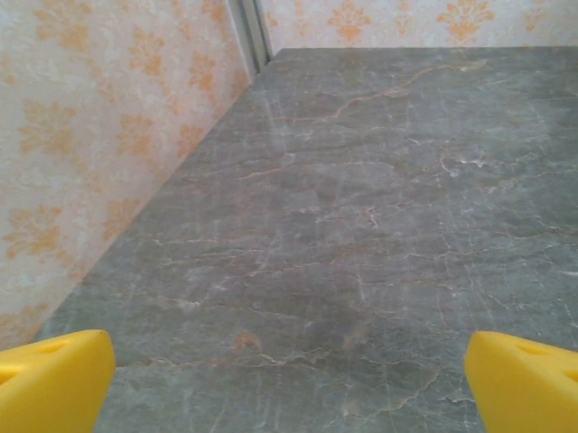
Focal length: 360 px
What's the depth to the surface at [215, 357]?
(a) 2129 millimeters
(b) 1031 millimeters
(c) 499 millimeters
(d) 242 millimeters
(d)
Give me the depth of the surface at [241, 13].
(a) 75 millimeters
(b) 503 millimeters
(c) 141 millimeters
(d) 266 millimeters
(b)
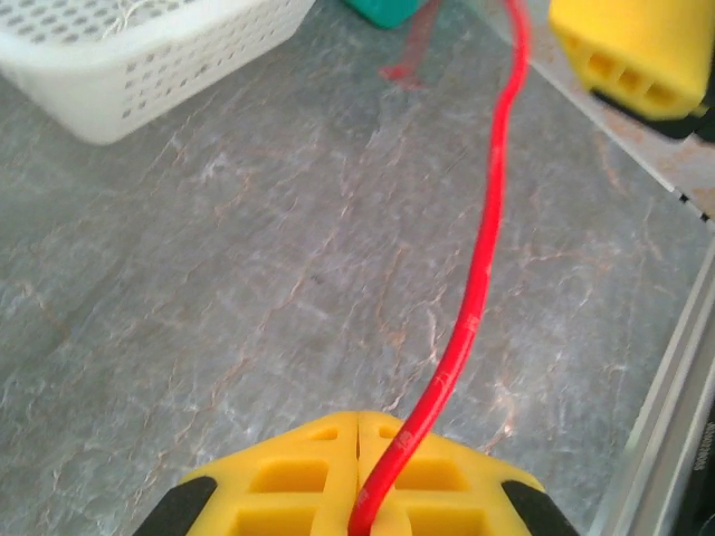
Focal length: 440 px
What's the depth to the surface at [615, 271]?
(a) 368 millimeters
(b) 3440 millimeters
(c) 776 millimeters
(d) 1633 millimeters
(a)
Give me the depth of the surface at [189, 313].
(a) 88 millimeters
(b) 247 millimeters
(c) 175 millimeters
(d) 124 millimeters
(b)
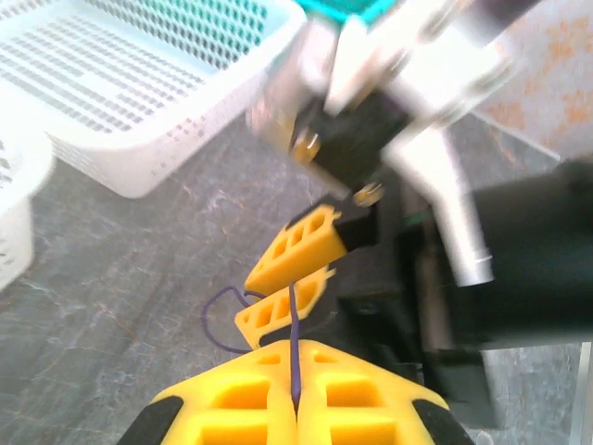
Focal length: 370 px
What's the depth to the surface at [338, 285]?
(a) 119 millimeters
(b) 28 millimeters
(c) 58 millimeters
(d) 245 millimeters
(a)
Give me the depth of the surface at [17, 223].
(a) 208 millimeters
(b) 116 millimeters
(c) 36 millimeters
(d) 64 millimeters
(a)
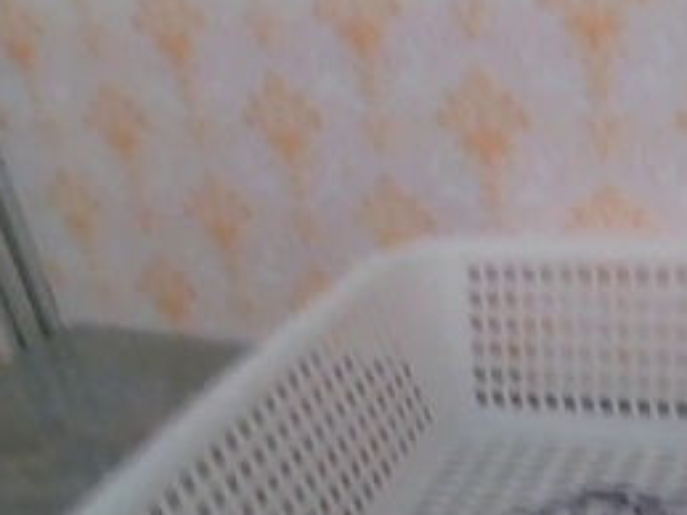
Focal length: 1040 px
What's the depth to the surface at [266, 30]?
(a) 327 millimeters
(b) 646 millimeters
(b)
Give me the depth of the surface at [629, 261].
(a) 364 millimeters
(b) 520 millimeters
(b)
